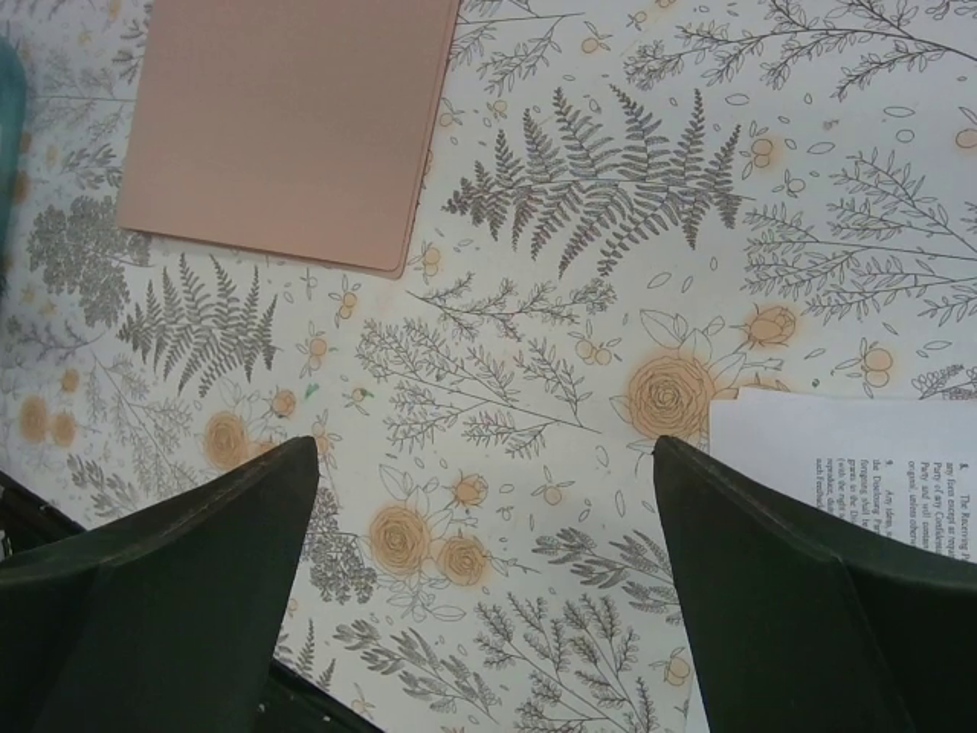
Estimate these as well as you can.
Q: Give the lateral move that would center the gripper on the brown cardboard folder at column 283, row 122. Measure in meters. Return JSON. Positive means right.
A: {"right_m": -0.136}
